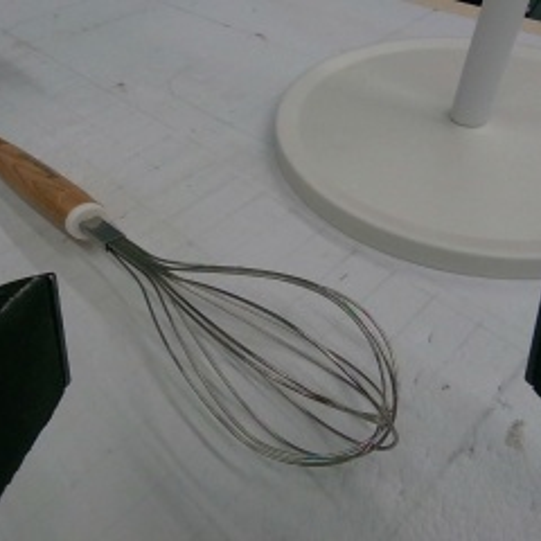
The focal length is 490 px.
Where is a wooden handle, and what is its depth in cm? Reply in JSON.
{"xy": [61, 201], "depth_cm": 21.4}
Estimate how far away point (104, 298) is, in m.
0.208
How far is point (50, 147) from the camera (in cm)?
29.0
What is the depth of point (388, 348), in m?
0.182
